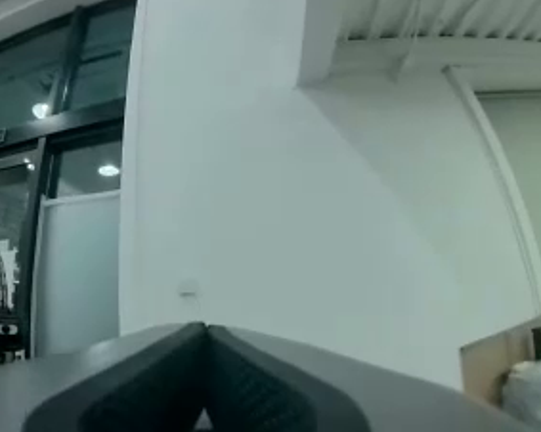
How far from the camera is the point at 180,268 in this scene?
4.666ft

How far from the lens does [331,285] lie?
141.3 centimetres

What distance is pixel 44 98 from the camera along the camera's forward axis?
213.3 centimetres

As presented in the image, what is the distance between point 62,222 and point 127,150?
848 mm

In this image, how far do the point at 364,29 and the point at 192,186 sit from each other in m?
1.50

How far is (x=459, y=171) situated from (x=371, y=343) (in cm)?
107.8

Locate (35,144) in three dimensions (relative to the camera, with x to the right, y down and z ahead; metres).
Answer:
(-2.011, -0.598, 1.918)

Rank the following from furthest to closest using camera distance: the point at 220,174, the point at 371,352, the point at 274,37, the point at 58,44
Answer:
1. the point at 58,44
2. the point at 274,37
3. the point at 220,174
4. the point at 371,352

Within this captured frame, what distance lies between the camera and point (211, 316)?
1364 millimetres

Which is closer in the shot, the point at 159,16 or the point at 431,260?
the point at 431,260

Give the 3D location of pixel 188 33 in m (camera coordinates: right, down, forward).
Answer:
(-0.586, -1.399, 1.880)

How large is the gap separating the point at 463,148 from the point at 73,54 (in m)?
3.53

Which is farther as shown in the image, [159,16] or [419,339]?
[159,16]

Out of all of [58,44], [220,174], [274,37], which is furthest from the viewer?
[58,44]

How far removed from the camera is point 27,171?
6.209 ft

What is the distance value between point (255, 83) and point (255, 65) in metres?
0.15

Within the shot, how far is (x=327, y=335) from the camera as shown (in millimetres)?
1349

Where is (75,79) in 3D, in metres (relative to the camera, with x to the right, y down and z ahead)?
(-1.904, -1.360, 2.245)

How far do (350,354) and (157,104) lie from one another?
1.82m

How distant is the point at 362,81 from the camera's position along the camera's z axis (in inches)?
68.95

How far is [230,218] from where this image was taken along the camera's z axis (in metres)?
1.50

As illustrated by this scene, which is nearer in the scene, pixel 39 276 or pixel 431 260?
pixel 431 260

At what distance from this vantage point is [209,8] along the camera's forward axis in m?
1.96
